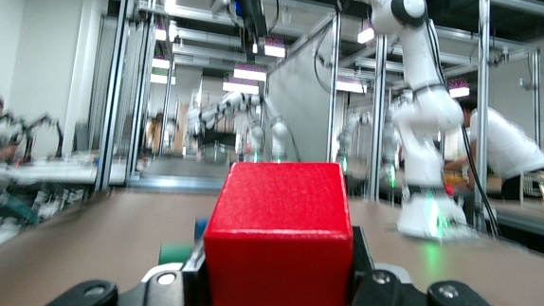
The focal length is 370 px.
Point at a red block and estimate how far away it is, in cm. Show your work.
Pixel: (279, 239)
Edge pixels: (206, 246), (352, 246)
Apparent size = 352 - 206 = 146 px
Real size ~ 4.7 cm
Depth = focal length * real size / apparent size = 370 * 4.7 / 146 = 11.9 cm
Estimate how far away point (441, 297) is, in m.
0.103
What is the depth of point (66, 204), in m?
1.158
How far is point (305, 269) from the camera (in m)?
0.119
